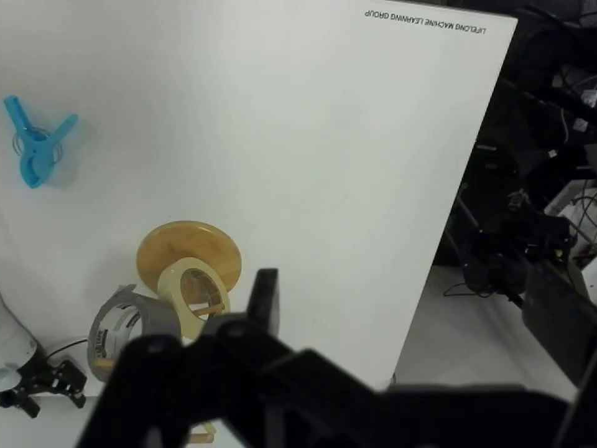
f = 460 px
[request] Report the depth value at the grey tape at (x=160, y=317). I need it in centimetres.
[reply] 52.6 centimetres or so.
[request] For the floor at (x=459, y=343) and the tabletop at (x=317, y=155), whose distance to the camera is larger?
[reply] The floor is the more distant one.
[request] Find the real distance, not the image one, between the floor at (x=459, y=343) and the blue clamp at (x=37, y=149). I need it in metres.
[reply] roughly 1.066 metres
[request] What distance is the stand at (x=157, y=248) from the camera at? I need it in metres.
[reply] 0.708 metres or so.
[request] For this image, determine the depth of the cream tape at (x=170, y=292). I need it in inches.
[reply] About 23.0 inches from the camera.
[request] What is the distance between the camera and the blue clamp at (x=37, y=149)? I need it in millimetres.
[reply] Around 602 millimetres.
